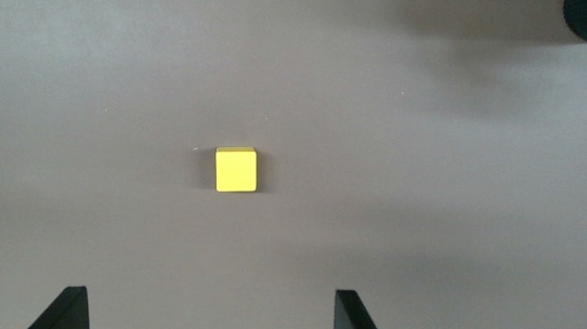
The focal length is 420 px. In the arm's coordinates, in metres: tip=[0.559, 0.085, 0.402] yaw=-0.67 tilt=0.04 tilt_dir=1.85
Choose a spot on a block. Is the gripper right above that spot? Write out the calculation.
Block: at (237, 169)
Where the gripper would land: (240, 169)
Gap right in the picture ≈ -0.004 m
Gap up in the picture ≈ 0.000 m
Picture right, in the arm's axes = (cos(yaw), sin(yaw)) = (cos(-0.67), sin(-0.67)) = (0.784, -0.621)
Picture up, in the arm's axes = (-sin(yaw), cos(yaw)) = (0.621, 0.784)
Move = gap right × picture right + gap up × picture up = -0.004 × (0.784, -0.621) + 0.000 × (0.621, 0.784) = (-0.003, 0.002) m
Goal = tip + move = (0.559, 0.085) + (-0.003, 0.002) = (0.556, 0.087) m
Length of the move = √((-0.003)² + 0.002²) = 0.004 m
Lined up (within 0.02 m)? 0.004 < 0.02, so yes
